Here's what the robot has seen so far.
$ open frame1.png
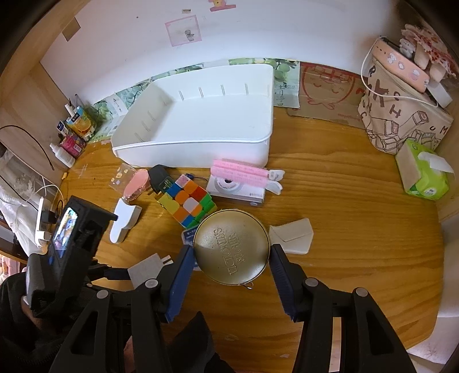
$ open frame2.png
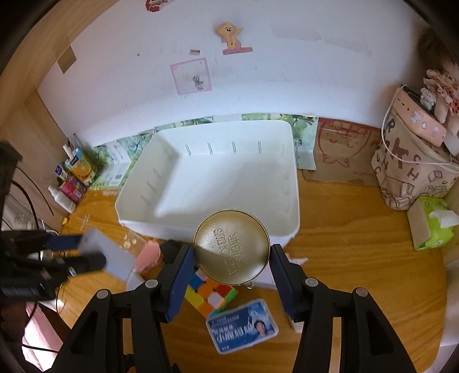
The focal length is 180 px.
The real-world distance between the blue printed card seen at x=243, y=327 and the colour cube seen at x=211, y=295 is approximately 2.5 inches.
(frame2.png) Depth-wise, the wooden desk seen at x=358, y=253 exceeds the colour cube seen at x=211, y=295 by 1.4 inches.
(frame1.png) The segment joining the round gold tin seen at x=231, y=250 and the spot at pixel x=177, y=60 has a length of 17.3 inches.
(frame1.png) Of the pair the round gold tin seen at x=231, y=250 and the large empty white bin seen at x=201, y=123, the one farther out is the large empty white bin.
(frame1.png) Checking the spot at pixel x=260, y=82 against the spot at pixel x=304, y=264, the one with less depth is the spot at pixel x=304, y=264.
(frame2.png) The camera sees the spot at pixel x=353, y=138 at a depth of 12.2 inches.
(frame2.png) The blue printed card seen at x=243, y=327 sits 7.7 inches from the camera.
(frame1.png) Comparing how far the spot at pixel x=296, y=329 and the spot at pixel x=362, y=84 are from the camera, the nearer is the spot at pixel x=296, y=329.
